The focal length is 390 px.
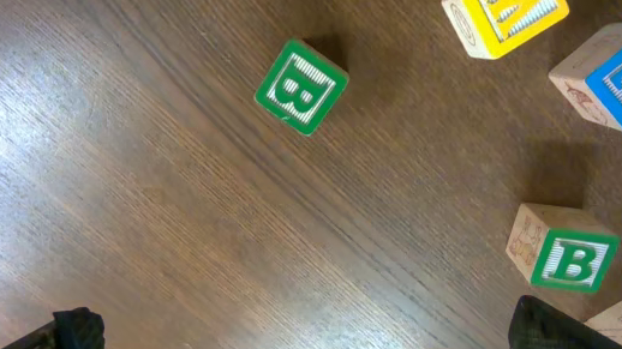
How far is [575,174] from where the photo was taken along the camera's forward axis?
19.6 centimetres

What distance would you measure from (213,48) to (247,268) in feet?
0.410

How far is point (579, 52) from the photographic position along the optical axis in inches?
6.87

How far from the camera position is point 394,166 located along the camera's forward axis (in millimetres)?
203

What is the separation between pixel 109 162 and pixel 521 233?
0.737 ft

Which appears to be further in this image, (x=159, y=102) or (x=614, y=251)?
(x=159, y=102)

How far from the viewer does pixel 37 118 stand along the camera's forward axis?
0.215 metres

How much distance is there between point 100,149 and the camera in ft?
0.713

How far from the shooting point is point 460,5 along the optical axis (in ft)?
0.512

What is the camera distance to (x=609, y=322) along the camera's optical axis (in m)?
0.209

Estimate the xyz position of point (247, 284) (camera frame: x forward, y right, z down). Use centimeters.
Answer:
(23.5, -3.9, 6.8)

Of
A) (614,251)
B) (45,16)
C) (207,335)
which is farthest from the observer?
(207,335)

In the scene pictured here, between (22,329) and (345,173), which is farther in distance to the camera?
(22,329)

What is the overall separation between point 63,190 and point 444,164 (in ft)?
0.720

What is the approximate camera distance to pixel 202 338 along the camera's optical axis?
253 mm

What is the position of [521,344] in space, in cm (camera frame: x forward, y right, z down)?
(8.3, 4.5, 3.7)

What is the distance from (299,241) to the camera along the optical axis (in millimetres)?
222

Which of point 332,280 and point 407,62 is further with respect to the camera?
point 332,280

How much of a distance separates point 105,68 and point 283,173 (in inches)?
4.31

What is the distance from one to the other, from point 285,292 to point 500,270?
4.82 inches

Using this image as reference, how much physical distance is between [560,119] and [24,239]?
31.6cm

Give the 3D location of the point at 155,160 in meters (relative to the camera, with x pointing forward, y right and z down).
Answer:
(0.216, -0.087, -0.008)

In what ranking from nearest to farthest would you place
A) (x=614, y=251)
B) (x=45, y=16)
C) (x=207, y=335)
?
1. (x=614, y=251)
2. (x=45, y=16)
3. (x=207, y=335)
